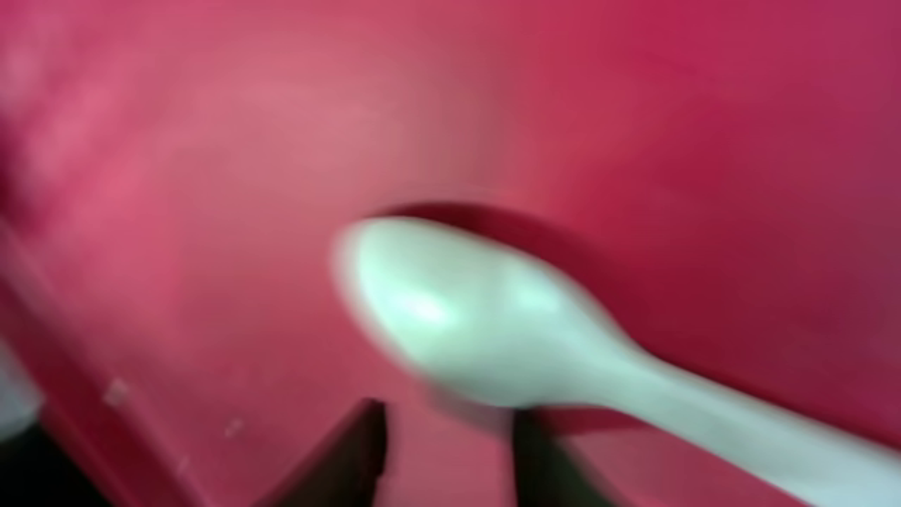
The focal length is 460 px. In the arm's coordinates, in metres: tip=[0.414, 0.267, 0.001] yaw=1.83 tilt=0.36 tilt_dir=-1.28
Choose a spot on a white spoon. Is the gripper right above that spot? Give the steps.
White spoon: pixel (483, 318)
Going straight down, the gripper lands at: (454, 401)
Gap right in the picture ≈ 0.007 m
Gap up in the picture ≈ 0.026 m
Picture right, in the arm's axes = (cos(yaw), sin(yaw)) = (cos(1.83), sin(1.83)) = (-0.256, 0.967)
Picture up, in the arm's axes = (-sin(yaw), cos(yaw)) = (-0.967, -0.256)
Move = gap right · picture right + gap up · picture up = 0.007 · (-0.256, 0.967) + 0.026 · (-0.967, -0.256) = (-0.027, 0.000) m
New position = tip + move = (0.414, 0.267) + (-0.027, 0.000) = (0.387, 0.267) m
Length of the move = √((-0.027)² + 0.000²) = 0.027 m
Lined up (within 0.02 m)? 0.027 ≥ 0.02, so no
